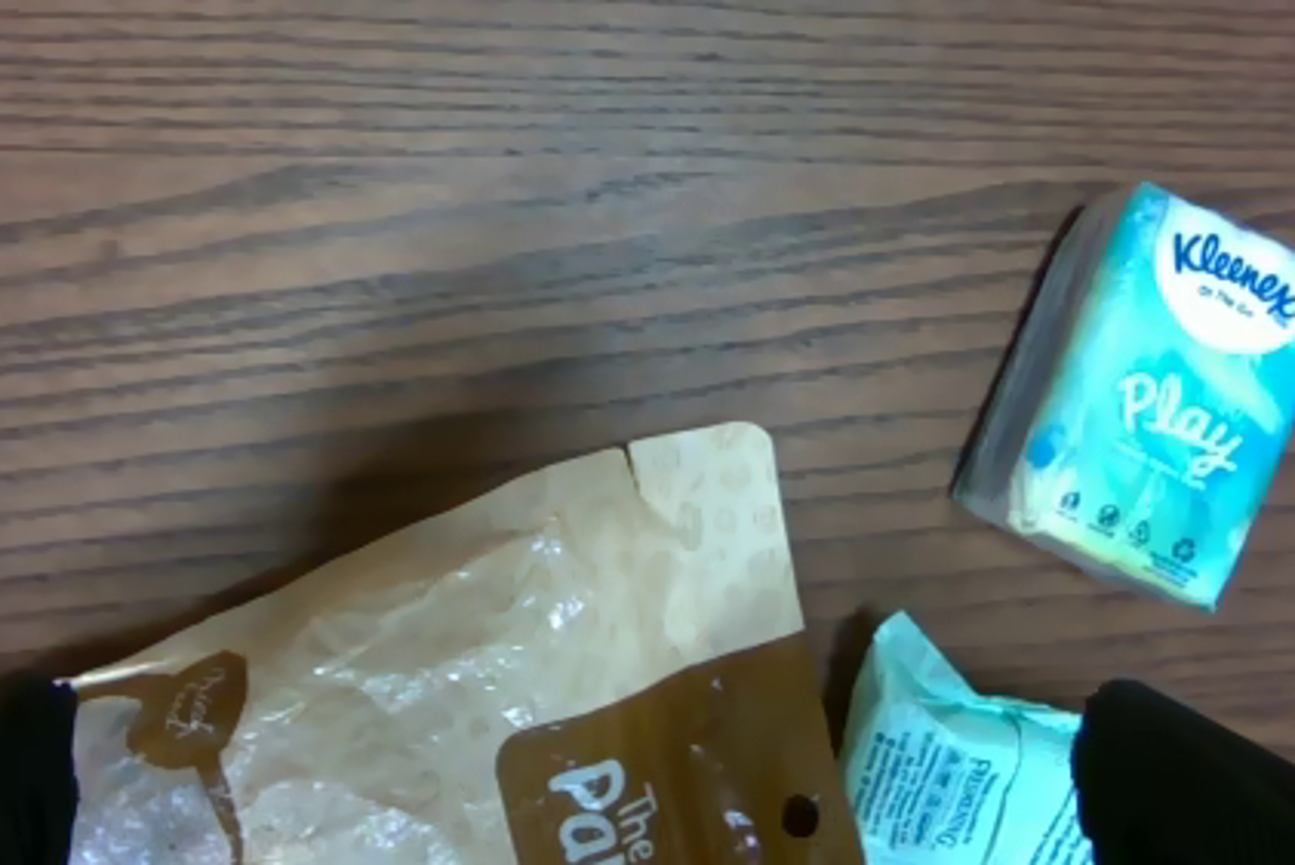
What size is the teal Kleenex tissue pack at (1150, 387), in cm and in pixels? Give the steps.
True span ≈ 7.4 cm
Edges: (1074, 560), (1225, 220)
Span in the image = √((1225 − 1074)² + (560 − 220)²) = 372 px
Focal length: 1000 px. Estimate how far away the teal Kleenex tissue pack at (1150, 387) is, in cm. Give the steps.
Depth = focal length × true span / span in the image = 1000 × 7.4 / 372 = 19.9 cm
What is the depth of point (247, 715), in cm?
17.0
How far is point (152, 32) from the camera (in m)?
0.209
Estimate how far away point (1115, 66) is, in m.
0.224
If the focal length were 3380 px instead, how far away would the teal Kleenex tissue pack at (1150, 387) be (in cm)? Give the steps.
Depth = focal length × true span / span in the image = 3380 × 7.4 / 372 = 67.2 cm
